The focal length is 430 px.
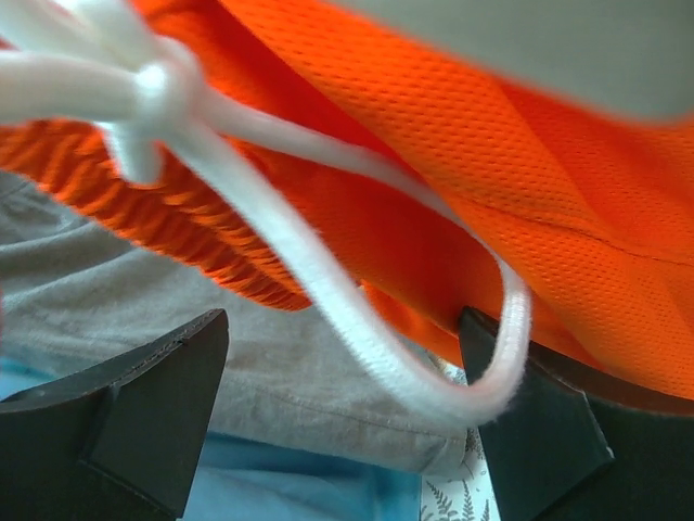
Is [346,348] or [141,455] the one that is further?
[346,348]

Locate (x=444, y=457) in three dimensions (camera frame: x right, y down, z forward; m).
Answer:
(0.081, 0.162, 0.356)

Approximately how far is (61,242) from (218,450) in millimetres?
201

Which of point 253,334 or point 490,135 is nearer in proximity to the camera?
point 490,135

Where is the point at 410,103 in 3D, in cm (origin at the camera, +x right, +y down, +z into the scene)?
(1.1, -2.8, 7.5)

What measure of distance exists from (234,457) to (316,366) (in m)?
0.10

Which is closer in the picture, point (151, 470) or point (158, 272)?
point (151, 470)

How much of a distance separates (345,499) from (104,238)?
12.38 inches

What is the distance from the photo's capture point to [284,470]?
14.47 inches

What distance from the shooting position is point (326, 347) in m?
0.42

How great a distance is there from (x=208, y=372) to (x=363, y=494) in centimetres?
34.4

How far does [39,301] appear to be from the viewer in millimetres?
263

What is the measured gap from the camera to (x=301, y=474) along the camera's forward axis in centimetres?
37.5

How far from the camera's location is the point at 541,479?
87 millimetres

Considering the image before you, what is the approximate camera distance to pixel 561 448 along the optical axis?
0.08 meters

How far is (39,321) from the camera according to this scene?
25.3 cm

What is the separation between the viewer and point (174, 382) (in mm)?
102
